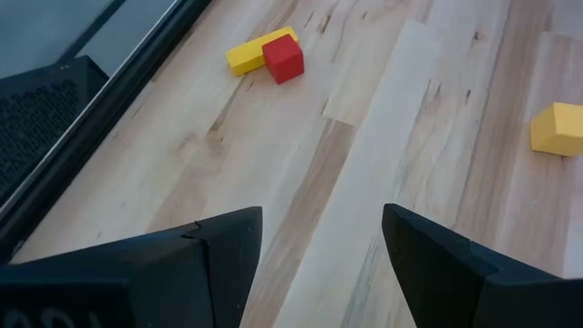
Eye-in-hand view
Q1. Compared with the right side of the image, does the left side show less or more of the yellow block at <557, 124>?
A1. less

Q2. If the yellow block at <557, 124> slid into the red cube at <282, 50>, which way would the red cube at <282, 50> get knocked from the camera's view, left or right?
A2. left

Q3. Once the picture is rotated 180 degrees, which would have the larger top-origin y pixel value, the yellow block at <557, 124> or the red cube at <282, 50>?
A3. the red cube

